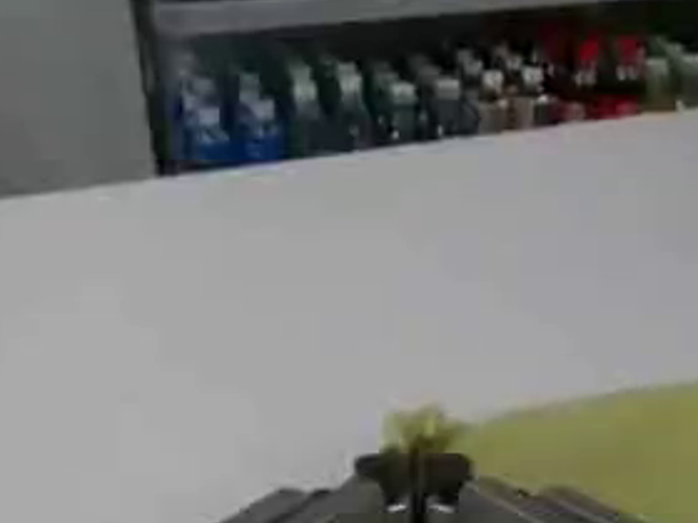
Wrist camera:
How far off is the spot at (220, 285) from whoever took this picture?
~345 mm
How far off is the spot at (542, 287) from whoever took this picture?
~336 mm
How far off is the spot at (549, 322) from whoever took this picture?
~314 mm
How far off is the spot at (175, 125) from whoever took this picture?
~1245 mm
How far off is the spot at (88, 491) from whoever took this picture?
~244 mm
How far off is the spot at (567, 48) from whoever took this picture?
~1317 mm
